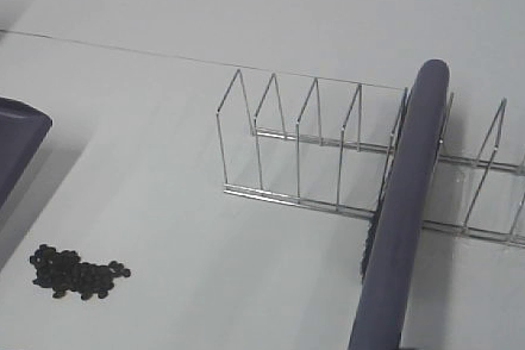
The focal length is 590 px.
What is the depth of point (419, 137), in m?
0.462
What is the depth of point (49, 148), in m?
0.658
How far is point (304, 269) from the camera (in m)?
0.533
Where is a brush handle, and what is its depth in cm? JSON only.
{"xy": [375, 336], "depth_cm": 35.1}
